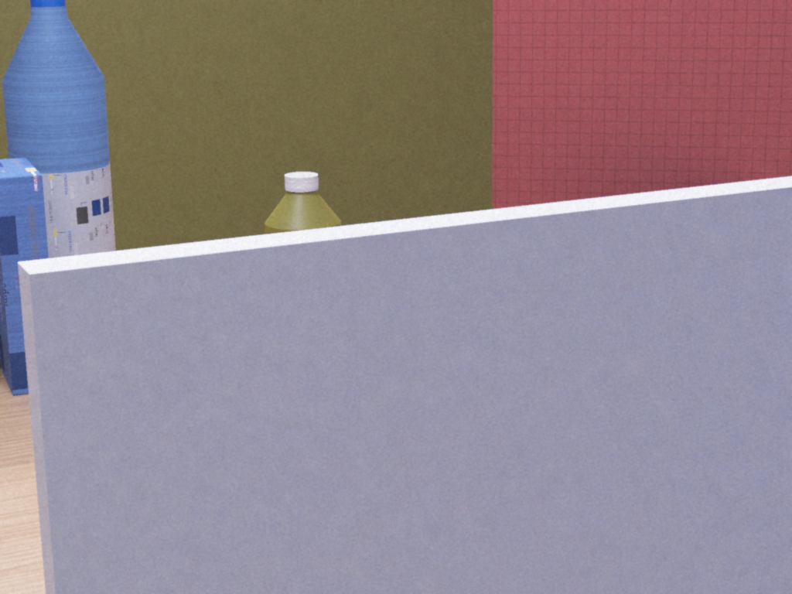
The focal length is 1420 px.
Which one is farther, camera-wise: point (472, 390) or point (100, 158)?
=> point (100, 158)
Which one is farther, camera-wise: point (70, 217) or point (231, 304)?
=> point (70, 217)
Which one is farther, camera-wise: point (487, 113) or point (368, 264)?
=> point (487, 113)
